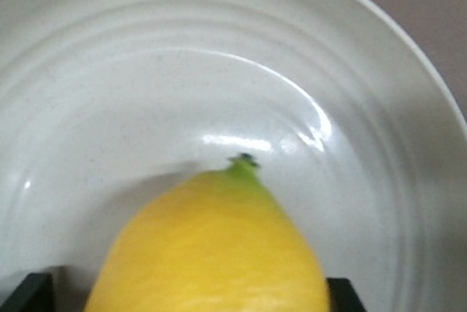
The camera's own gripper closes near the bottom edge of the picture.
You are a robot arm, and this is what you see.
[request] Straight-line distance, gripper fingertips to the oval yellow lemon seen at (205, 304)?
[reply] That's about 0.056 m.
